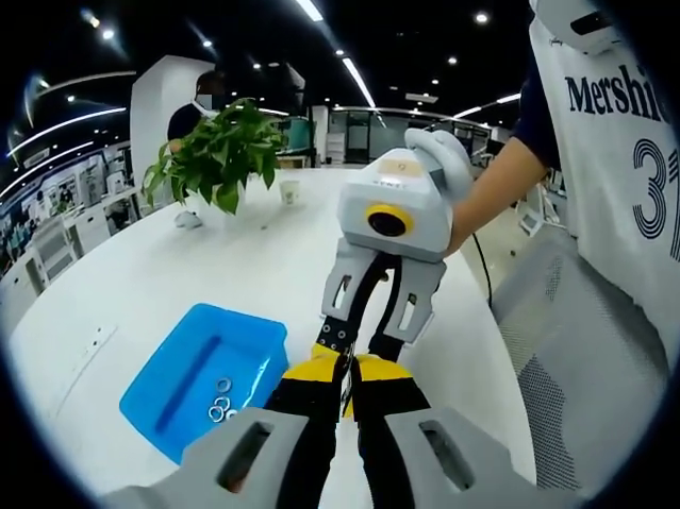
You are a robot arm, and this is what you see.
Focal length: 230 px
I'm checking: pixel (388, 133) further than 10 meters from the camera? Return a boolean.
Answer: False
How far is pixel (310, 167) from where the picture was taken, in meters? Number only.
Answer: 1.76
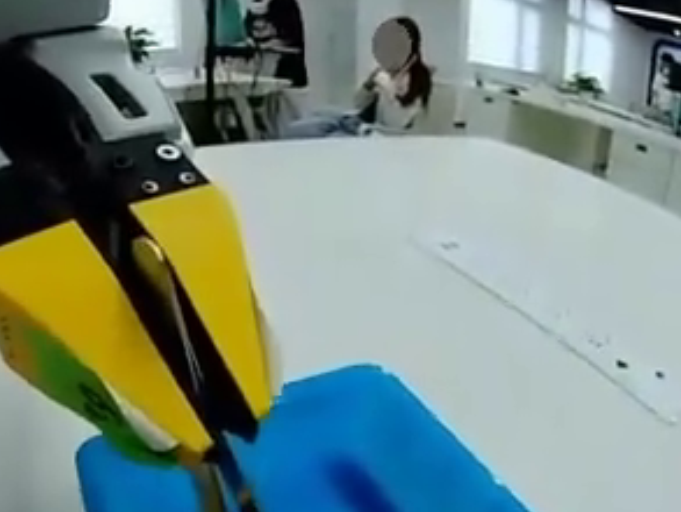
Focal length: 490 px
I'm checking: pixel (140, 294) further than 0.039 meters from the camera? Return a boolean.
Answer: True
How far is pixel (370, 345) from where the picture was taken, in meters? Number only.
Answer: 0.30
